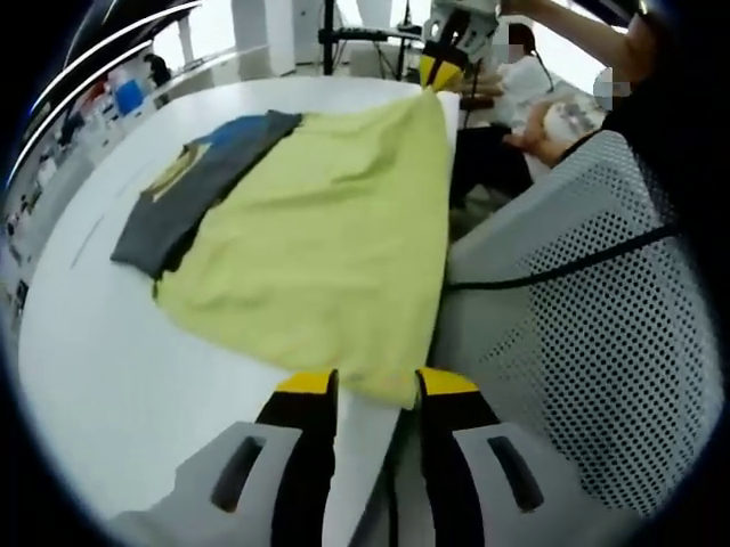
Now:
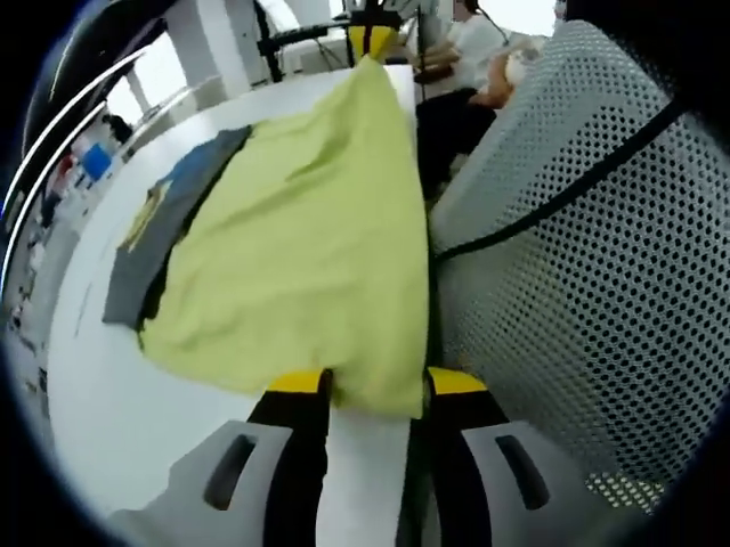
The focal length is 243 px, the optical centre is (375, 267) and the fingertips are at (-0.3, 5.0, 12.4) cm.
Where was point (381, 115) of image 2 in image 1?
[428, 145]
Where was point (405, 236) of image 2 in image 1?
[426, 262]
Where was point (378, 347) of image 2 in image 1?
[388, 348]
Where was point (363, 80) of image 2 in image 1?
[420, 108]
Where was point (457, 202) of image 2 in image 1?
[476, 246]
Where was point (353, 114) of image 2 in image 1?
[403, 136]
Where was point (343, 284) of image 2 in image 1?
[367, 288]
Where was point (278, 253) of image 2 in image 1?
[315, 247]
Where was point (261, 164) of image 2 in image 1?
[307, 157]
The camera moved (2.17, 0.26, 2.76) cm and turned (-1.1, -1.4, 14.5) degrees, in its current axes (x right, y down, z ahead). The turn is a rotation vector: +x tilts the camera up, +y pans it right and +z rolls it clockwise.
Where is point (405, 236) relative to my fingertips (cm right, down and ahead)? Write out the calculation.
In image 1: (426, 262)
Lens distortion: small
With the camera's turn undone = (426, 262) rotated by (1.1, 1.4, -14.5) degrees = (429, 244)
Disparity in x = 429 - 405 = 24 px
Pixels from centre = 429 - 375 = 54 px
Depth = (focal length · move right - pixels from centre · move ahead) / disparity = (243 · 2.17 - 54 · 2.76) / 24 = (527.31 - 149.04) / 24 = 378.27 / 24 = 15.8 cm
Right of the camera = (x - centre x) · depth / focal length = (405 - 375) · 15.8 / 243 = 2.0 cm
Down from the camera = (y - centre y) · depth / focal length = (236 - 267) · 15.8 / 243 = -2.0 cm
Offset = (right, down, depth) - fingertips = (2.0, -2.0, 15.8) - (-0.3, 5.0, 12.4) = (2.3, -7.0, 3.4) cm
Would the fingertips close on that exact spot? no
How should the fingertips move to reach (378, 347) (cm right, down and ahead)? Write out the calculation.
In image 1: (388, 348)
Lens distortion: small
With the camera's turn undone = (388, 348) rotated by (1.1, 1.4, -14.5) degrees = (413, 337)
Disparity in x = 413 - 378 = 35 px
Pixels from centre = 413 - 375 = 38 px
Depth = (focal length · move right - pixels from centre · move ahead) / disparity = (243 · 2.17 - 38 · 2.76) / 35 = (527.31 - 104.88) / 35 = 422.43 / 35 = 12.1 cm
Right of the camera = (x - centre x) · depth / focal length = (378 - 375) · 12.1 / 243 = 0.1 cm
Down from the camera = (y - centre y) · depth / focal length = (347 - 267) · 12.1 / 243 = 4.0 cm
Offset = (right, down, depth) - fingertips = (0.1, 4.0, 12.1) - (-0.3, 5.0, 12.4) = (0.4, -1.0, -0.3) cm
Would the fingertips close on that exact spot? yes
